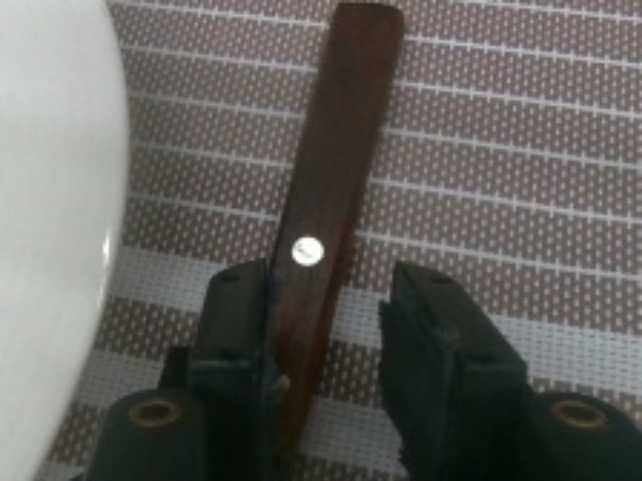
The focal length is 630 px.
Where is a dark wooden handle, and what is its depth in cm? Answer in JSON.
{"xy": [348, 101], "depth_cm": 13.0}
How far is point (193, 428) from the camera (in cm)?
6.8
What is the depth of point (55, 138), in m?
0.106
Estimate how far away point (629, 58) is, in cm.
13.7
